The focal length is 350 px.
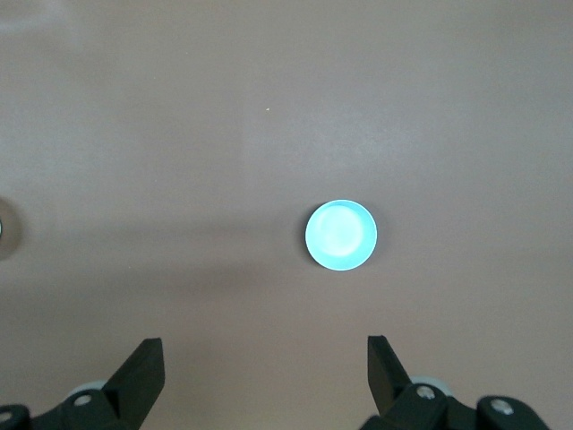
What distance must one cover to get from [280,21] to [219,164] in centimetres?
26.3

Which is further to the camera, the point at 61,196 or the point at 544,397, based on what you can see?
the point at 544,397

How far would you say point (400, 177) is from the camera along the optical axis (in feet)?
2.00

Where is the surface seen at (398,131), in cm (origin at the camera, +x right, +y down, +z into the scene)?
(19.1, -14.8, 60.1)

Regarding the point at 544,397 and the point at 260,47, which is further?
the point at 544,397

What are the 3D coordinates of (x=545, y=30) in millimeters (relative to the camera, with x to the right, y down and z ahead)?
(434, -315, 581)

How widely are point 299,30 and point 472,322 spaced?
0.61m

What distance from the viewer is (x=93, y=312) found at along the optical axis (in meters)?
0.64

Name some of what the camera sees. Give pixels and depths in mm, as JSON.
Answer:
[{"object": "blue bowl", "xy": [341, 236], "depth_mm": 613}]

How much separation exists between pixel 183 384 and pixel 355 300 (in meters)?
0.36

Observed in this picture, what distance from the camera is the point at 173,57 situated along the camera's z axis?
1.928ft

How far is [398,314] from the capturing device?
637 mm

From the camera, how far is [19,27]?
58.3 centimetres

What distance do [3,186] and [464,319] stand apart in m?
0.87

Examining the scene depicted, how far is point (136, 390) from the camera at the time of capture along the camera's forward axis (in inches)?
4.84

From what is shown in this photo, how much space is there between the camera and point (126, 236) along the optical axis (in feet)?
2.04

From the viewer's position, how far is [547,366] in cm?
64.9
